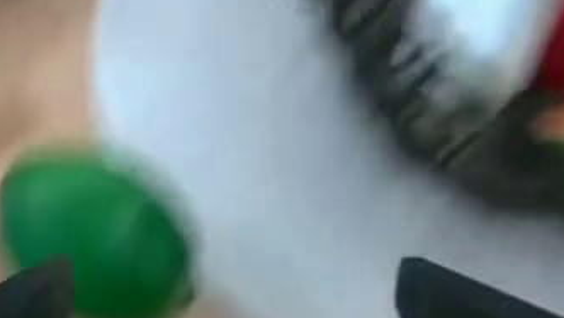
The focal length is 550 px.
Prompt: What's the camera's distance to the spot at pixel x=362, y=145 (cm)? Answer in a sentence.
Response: Looking through the camera, the spot at pixel x=362, y=145 is about 27.1 cm away.

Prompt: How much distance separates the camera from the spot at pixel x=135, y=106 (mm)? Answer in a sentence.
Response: The spot at pixel x=135, y=106 appears at a camera distance of 252 mm.

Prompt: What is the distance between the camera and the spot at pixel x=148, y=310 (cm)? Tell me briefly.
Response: The spot at pixel x=148, y=310 sits 18.6 cm from the camera.

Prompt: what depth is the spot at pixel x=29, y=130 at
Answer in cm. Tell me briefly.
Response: The depth of the spot at pixel x=29, y=130 is 23.7 cm.

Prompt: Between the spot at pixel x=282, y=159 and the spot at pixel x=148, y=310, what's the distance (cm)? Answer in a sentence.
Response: The distance separating the spot at pixel x=282, y=159 and the spot at pixel x=148, y=310 is roughly 10.0 cm.

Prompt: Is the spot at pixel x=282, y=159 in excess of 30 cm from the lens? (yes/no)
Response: No.

